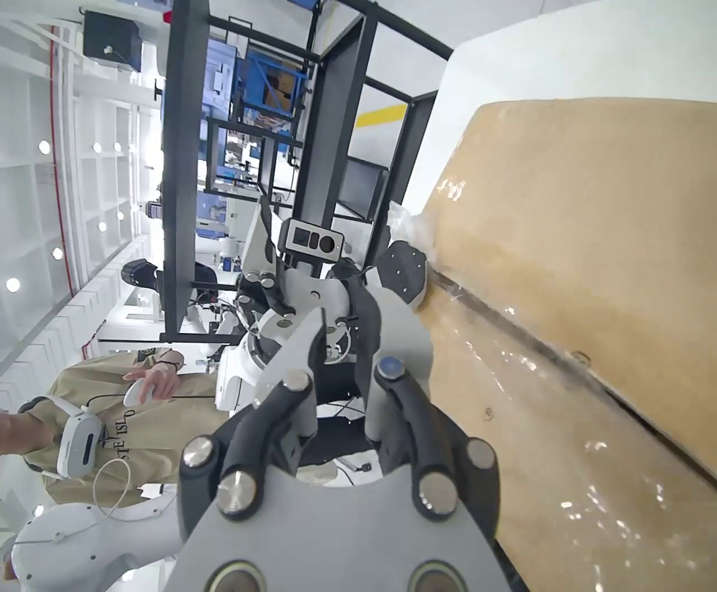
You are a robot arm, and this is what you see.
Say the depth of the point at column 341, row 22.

247.3 centimetres

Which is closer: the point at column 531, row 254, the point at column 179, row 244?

the point at column 531, row 254

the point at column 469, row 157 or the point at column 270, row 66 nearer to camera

the point at column 469, row 157

